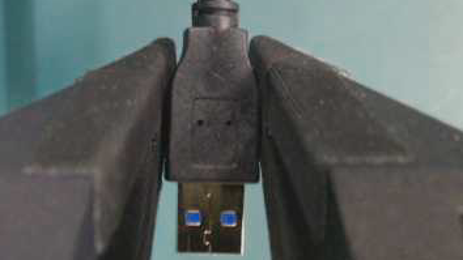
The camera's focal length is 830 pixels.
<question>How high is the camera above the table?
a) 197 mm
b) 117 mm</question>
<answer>a</answer>
